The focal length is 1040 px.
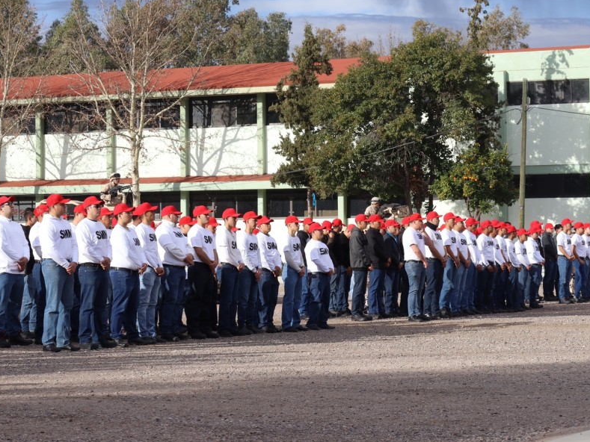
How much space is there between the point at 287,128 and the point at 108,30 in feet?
33.4

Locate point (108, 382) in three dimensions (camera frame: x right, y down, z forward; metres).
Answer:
(-1.94, 1.69, 10.80)

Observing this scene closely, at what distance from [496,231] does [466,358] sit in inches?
447

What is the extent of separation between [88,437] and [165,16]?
45132 millimetres

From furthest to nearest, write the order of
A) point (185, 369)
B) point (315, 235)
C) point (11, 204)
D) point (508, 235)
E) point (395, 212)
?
point (395, 212)
point (508, 235)
point (315, 235)
point (11, 204)
point (185, 369)

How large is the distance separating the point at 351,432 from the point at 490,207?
33373 mm

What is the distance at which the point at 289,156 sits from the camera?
1692 inches

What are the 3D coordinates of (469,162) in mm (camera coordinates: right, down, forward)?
(6751, -2275, 40139)

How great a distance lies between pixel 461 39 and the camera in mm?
46426

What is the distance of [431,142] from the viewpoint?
132ft

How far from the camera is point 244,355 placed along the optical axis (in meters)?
13.6

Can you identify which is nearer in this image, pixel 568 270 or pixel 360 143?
pixel 568 270

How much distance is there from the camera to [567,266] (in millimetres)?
27418

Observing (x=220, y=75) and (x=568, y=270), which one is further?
(x=220, y=75)

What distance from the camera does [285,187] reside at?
4678cm

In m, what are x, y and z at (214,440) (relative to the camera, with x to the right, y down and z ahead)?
(-0.60, 1.64, 7.73)

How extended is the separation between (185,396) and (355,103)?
102ft

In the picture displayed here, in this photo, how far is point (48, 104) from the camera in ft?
158

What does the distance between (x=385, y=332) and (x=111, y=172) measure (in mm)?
32407

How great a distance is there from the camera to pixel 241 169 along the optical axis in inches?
1868

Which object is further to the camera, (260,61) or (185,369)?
(260,61)

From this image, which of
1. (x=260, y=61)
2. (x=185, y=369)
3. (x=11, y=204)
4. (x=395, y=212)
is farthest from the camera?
(x=260, y=61)

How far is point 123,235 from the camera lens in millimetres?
14636
